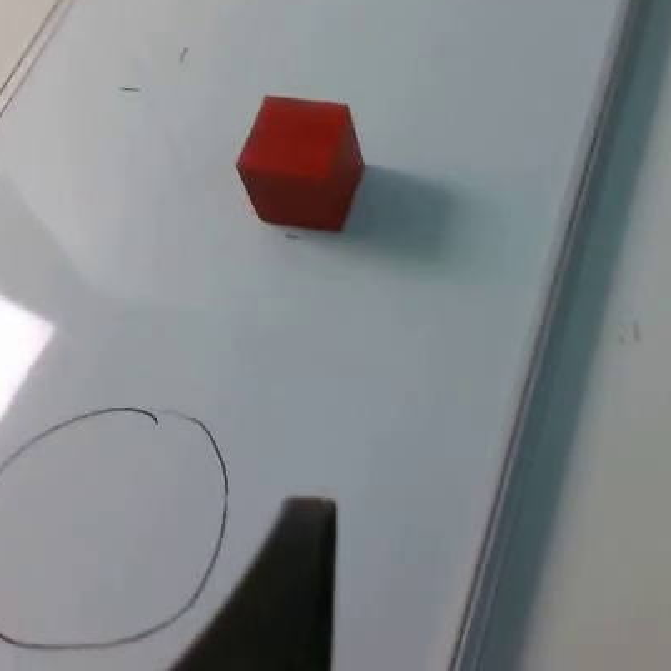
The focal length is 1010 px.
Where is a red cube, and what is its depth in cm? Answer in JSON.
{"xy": [300, 164], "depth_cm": 50.9}
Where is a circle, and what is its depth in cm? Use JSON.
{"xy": [95, 526], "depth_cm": 48.9}
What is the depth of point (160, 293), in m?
0.55
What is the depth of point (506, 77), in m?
0.58
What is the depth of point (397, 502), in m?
0.47
